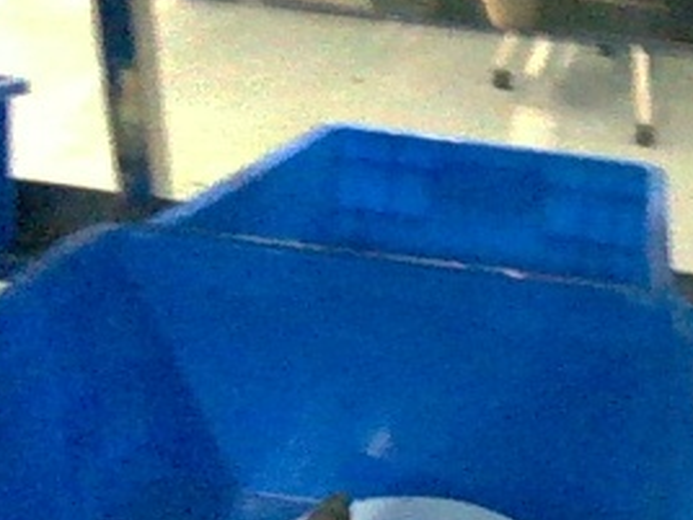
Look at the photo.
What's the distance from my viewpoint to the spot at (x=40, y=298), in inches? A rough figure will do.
The range from the camera to the spot at (x=40, y=298) is 21 in.
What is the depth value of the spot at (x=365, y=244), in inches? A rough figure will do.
The camera is separated from the spot at (x=365, y=244) by 40 in.
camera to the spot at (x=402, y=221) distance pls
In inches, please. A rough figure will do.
The spot at (x=402, y=221) appears at a camera distance of 40 in.
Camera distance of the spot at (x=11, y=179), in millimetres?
The camera is separated from the spot at (x=11, y=179) by 1111 mm.
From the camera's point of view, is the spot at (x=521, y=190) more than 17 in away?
yes
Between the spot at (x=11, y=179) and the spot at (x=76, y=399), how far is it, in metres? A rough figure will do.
The spot at (x=76, y=399) and the spot at (x=11, y=179) sit about 0.60 m from each other.
